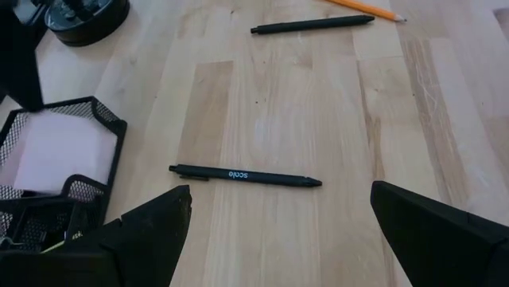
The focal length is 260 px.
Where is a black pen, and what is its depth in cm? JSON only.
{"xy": [189, 171], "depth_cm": 24.9}
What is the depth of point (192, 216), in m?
0.235
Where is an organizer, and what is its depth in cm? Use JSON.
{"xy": [44, 220], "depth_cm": 23.7}
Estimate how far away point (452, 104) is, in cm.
23.2
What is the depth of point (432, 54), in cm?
26.0
